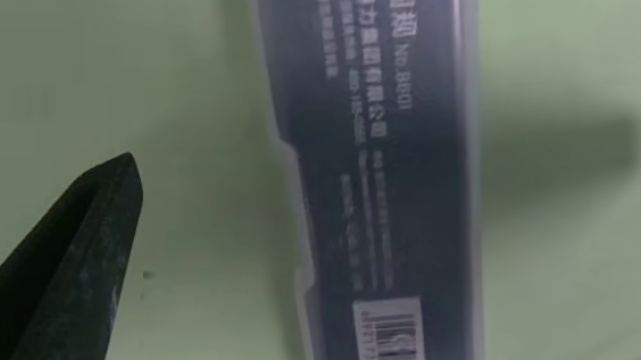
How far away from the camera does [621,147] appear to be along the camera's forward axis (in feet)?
0.452

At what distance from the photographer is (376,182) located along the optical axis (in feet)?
0.423

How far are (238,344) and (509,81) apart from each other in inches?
3.26

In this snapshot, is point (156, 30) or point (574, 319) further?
point (574, 319)

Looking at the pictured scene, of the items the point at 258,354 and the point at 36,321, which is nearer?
the point at 36,321

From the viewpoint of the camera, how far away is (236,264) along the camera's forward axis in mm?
156

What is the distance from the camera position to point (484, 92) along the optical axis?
0.444 ft

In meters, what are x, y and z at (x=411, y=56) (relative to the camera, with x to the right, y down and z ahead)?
(0.015, -0.020, 0.119)

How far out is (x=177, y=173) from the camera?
0.483 ft

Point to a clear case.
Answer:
(366, 134)

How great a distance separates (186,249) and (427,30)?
2.76 inches

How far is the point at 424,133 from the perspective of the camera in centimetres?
12.4

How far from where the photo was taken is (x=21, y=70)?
14.1 centimetres

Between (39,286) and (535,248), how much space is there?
0.318 ft

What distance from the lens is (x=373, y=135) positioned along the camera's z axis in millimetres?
125

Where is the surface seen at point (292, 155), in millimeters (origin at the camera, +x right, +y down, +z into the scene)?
(-5, -4, 128)

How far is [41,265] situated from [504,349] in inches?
4.06

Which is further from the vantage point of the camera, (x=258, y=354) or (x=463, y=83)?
(x=258, y=354)
